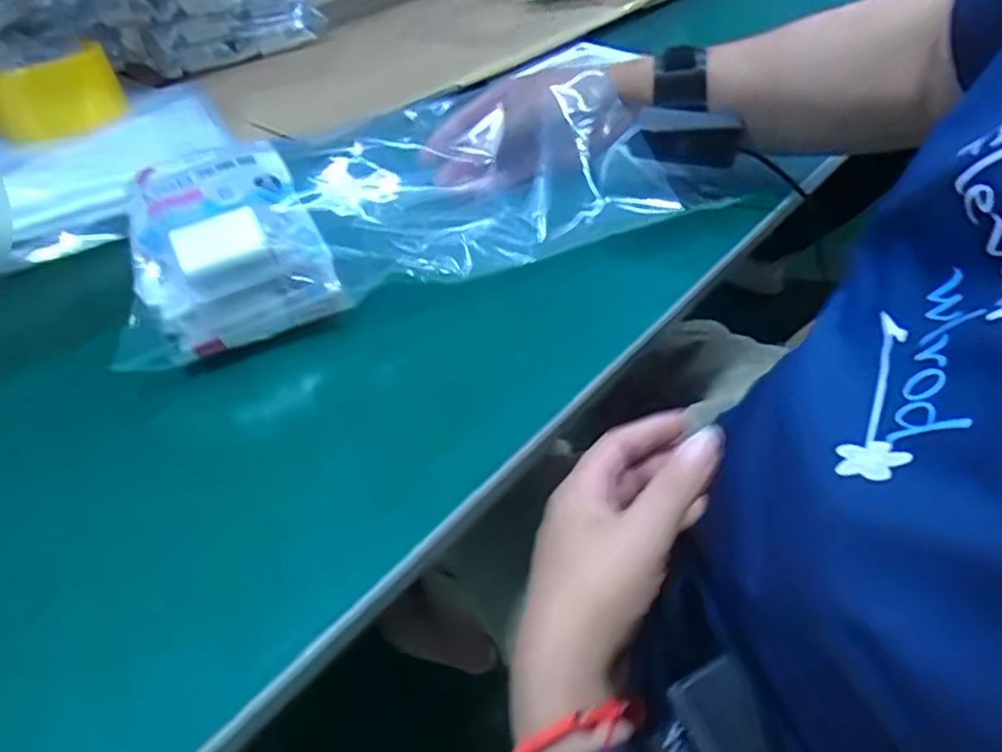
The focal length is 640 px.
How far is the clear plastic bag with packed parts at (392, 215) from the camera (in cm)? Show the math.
Edges: (133, 299), (734, 120)
Physical size: about 42.6 cm
Apparent size = sqrt((734 - 133)^2 + (299 - 120)^2) = 627 px
Depth = focal length * physical size / apparent size = 640 * 42.6 / 627 = 43.5 cm
